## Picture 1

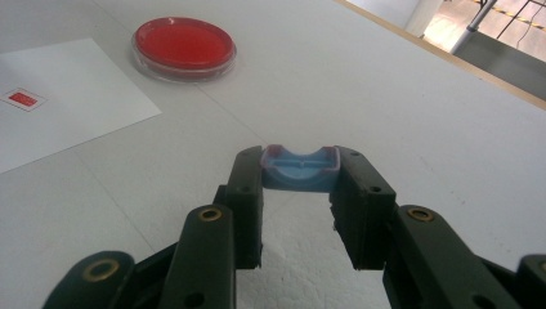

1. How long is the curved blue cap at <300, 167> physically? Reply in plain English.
Looks like 0.022 m.
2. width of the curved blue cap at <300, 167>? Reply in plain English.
Around 0.010 m across.
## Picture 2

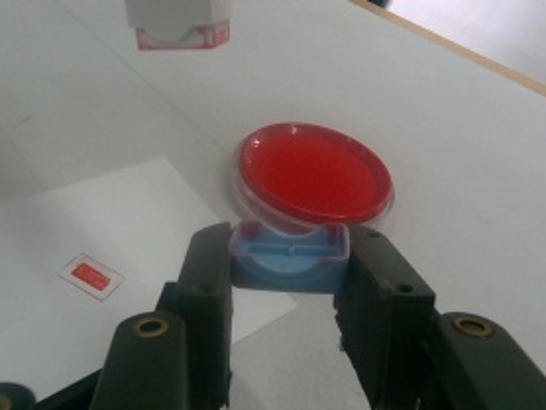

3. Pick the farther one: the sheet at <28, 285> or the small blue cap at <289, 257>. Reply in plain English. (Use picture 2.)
The sheet lies farther out.
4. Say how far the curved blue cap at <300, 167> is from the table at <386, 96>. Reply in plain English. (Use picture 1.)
0.213 m
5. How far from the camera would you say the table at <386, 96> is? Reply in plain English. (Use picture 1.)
Depth: 0.261 m.
